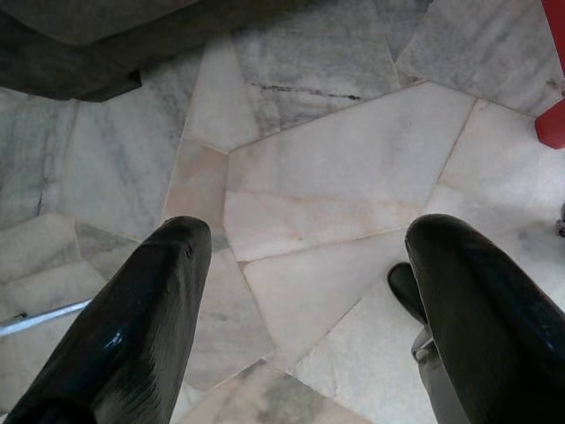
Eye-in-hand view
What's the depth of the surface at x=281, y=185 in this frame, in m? Approximately 0.716 m
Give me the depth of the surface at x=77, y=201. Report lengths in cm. Approximately 84.4 cm
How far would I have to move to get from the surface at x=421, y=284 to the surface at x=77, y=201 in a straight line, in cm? Approximately 92.0 cm
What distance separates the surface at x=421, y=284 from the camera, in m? Approximately 0.096 m
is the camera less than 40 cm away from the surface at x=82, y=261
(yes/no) No
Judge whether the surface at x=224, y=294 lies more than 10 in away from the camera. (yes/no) Yes
